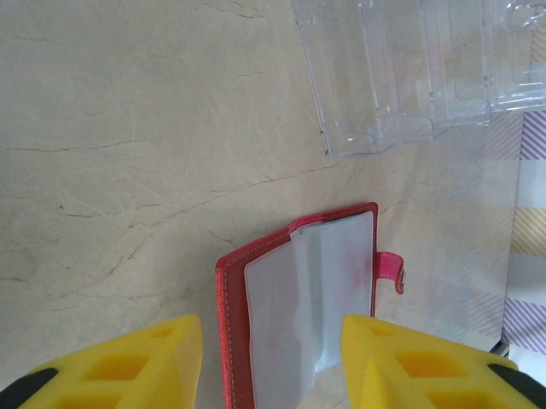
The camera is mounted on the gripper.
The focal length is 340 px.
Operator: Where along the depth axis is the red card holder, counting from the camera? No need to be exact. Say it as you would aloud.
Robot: Six inches
